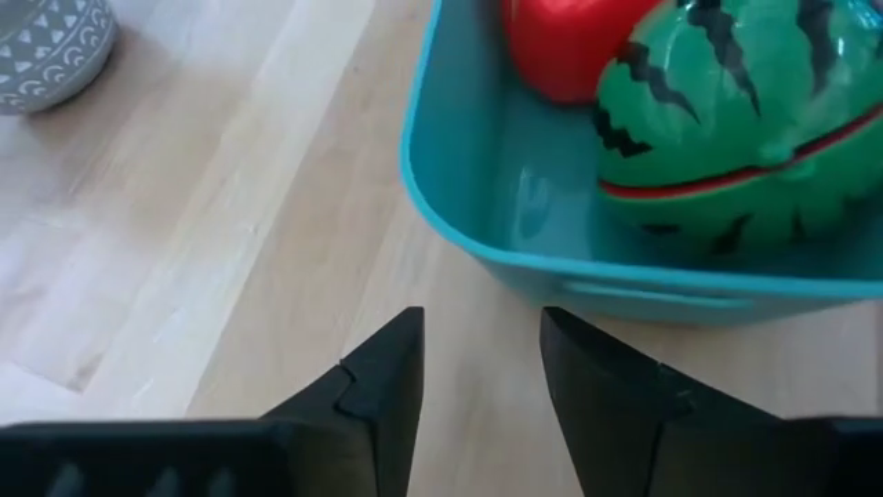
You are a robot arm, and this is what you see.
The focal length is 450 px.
the grey patterned pot seen at (50, 50) left/right from fingers: 195 mm left
the grey patterned pot seen at (50, 50) along-axis distance ahead of gripper: 129 mm
